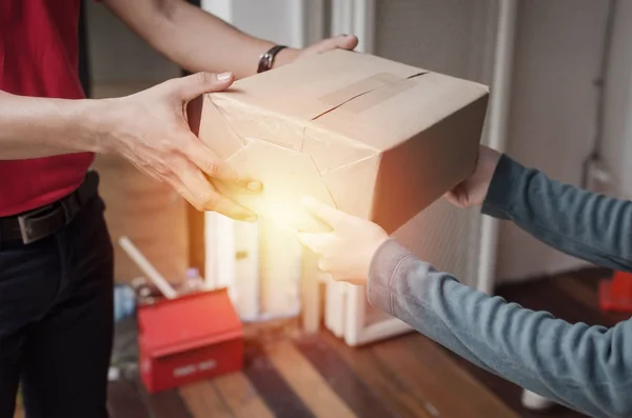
### Depth reading at the red toolbox near (189,339) (feet)? Answer in JSON.
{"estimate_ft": 8.1}

### which one is more distant the white pipe near (147,267) or the belt buckle near (27,224)
Answer in JSON.
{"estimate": "white pipe"}

### whether the brown cardboard box near (344,137) is farther from the viewer than the spot at pixel (199,335)
Answer in JSON.
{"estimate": false}

### Of the two, the spot at pixel (578,275) and the spot at pixel (283,141), which one is farther back? Answer in JSON.
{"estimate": "spot at pixel (578,275)"}

